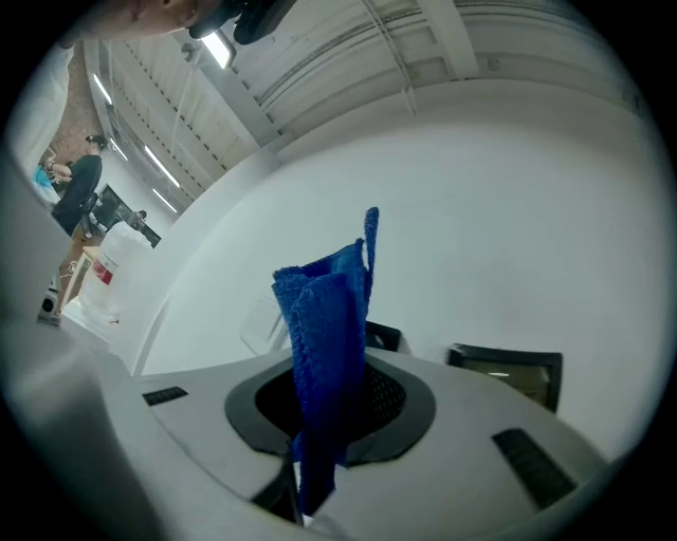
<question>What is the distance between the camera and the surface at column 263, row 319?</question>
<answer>196 millimeters.</answer>
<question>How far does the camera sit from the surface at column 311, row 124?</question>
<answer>1334 millimeters.</answer>
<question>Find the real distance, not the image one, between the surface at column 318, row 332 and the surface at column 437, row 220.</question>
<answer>185 millimeters.</answer>
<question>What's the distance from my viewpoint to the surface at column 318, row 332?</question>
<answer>66 millimeters.</answer>
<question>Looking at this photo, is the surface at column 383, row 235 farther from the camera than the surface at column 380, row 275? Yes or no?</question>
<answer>Yes.</answer>
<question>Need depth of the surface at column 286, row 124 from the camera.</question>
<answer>1387 millimeters.</answer>
